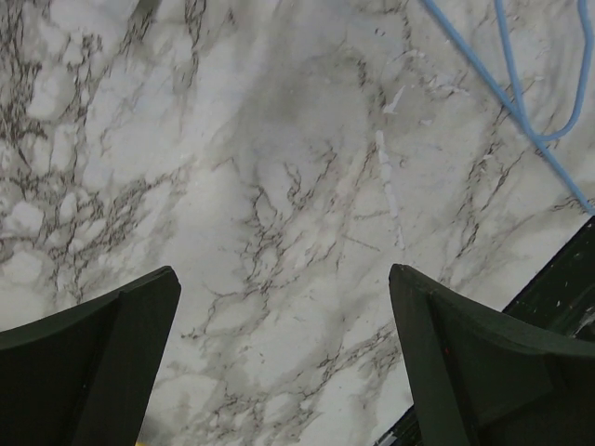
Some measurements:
Operator: Report the depth value at the spot at <474, 107>.
Robot: 234 millimeters
Operator: I'd like the distance from the camera to the spot at <453, 142>.
Robot: 243 millimeters
Operator: What depth would a depth sensor at the camera report for the spot at <347, 431>?
Robot: 354 millimeters
Operator: What's nearer the camera in this picture, the spot at <271, 428> or the spot at <355, 62>?
Robot: The spot at <355, 62>
Operator: Which one is more in the foreground, the spot at <415, 319> or the spot at <175, 183>?
Robot: The spot at <415, 319>
Operator: Determine the distance from the spot at <347, 431> to the spot at <474, 107>.
Robot: 310 millimeters
